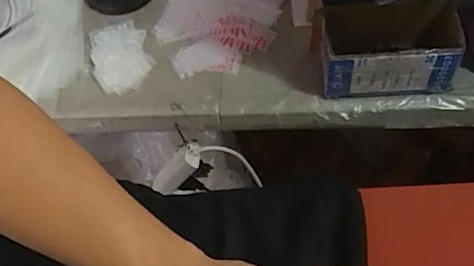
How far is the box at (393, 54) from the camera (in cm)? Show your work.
Edges: (321, 51), (465, 43)
True size ≈ 17.6 cm
Size in the image = √((465 - 321)² + (51 - 43)²) = 144 px
Focal length ≈ 470 px
Distance from the camera = focal length × true size / size in the image = 470 × 17.6 / 144 = 57.4 cm
